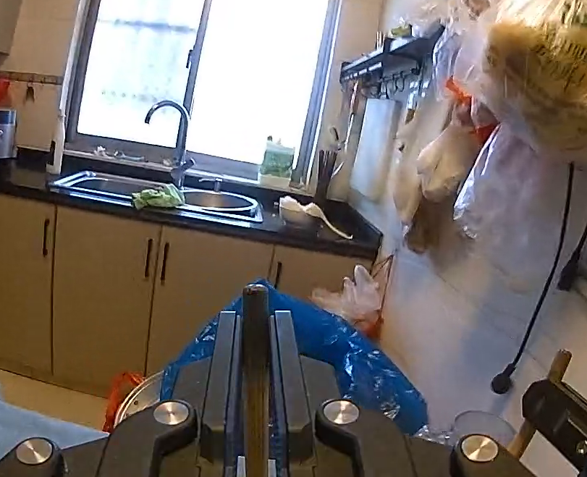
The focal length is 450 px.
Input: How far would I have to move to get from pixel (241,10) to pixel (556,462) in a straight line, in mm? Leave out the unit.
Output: 1984
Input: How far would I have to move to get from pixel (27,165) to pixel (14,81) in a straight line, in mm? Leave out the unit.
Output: 465
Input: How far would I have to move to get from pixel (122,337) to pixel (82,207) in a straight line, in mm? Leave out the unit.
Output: 473
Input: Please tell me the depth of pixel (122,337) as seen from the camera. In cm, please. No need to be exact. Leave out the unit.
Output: 145
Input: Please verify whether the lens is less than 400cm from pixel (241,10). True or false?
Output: true
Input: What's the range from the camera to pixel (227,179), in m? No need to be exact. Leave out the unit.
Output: 1.86
